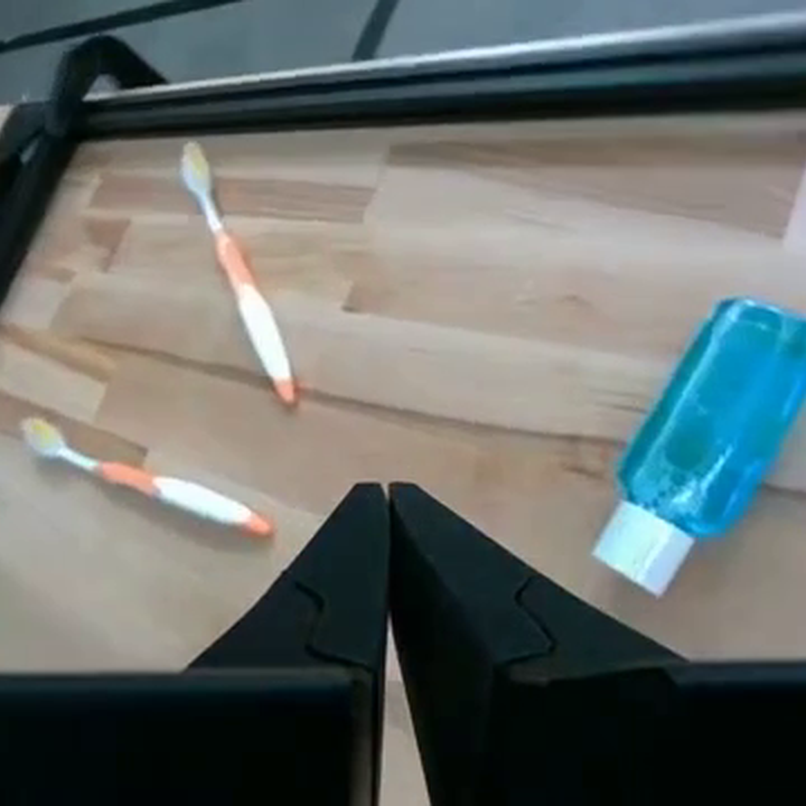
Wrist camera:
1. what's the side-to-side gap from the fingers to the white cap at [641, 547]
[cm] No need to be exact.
Should be 8 cm right.
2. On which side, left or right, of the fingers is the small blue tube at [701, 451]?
I'd say right.
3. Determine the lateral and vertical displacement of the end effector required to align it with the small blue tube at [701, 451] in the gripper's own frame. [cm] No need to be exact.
It's 9 cm right and 3 cm down.
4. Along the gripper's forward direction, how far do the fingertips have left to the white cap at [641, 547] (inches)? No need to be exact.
It's 3 in.
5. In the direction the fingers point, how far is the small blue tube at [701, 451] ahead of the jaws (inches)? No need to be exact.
About 3 in along the axis.
